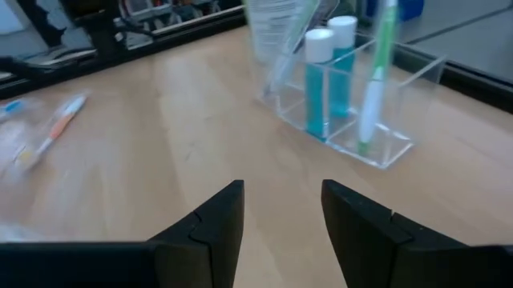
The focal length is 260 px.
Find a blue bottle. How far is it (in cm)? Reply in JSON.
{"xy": [341, 24], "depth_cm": 21.3}
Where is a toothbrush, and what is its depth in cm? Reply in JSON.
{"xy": [369, 116], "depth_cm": 21.2}
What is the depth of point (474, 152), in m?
0.213
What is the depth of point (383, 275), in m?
0.064
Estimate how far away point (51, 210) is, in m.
0.245
